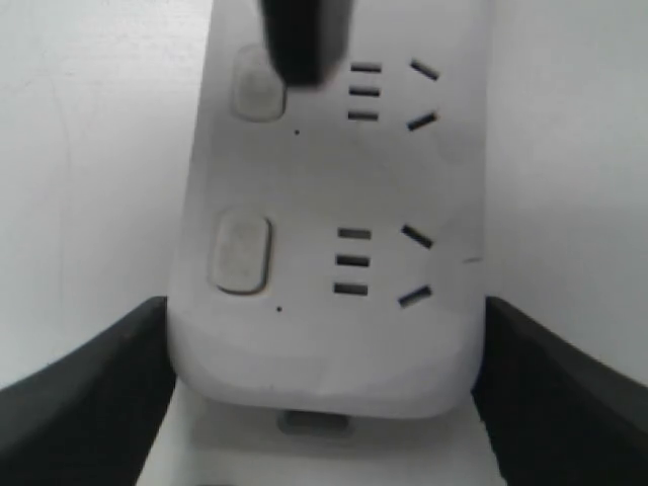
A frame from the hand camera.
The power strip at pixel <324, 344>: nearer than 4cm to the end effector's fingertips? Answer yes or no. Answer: Yes.
